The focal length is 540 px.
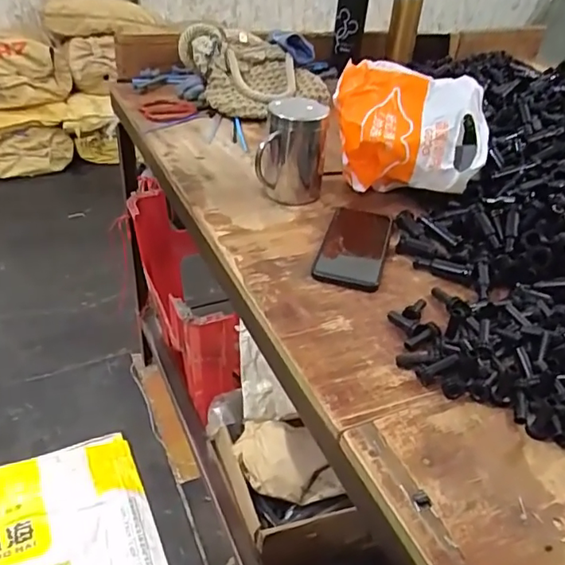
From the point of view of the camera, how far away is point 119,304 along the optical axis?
153.2cm

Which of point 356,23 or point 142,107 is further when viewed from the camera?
point 356,23

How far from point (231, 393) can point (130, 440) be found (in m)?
0.353

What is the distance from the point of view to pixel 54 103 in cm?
201.8

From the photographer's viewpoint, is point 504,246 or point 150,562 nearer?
point 504,246

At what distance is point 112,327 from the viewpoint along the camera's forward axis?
4.882 feet

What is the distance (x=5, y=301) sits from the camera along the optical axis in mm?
1599

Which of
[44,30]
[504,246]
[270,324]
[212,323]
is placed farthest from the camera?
[44,30]

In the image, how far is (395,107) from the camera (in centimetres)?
69.9

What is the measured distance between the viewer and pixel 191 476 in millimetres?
1195

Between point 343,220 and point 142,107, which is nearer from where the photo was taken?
point 343,220

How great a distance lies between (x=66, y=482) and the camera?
114.6cm

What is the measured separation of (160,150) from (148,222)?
14.84 inches

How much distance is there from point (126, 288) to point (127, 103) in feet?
2.270

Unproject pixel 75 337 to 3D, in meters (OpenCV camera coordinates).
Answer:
(-0.572, 0.153, 1.499)

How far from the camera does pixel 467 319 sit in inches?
20.82

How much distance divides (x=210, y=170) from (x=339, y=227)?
200 millimetres

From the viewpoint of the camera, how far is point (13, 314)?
62.42 inches

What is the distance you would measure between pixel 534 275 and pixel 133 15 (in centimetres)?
194.6

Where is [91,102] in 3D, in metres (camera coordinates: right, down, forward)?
(-0.718, -0.676, 2.040)

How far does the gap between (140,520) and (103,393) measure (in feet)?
1.195

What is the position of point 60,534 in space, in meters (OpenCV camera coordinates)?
(-0.435, 0.493, 1.064)

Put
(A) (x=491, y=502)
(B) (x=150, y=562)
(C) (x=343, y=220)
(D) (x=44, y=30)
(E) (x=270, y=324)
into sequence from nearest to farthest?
(A) (x=491, y=502)
(E) (x=270, y=324)
(C) (x=343, y=220)
(B) (x=150, y=562)
(D) (x=44, y=30)
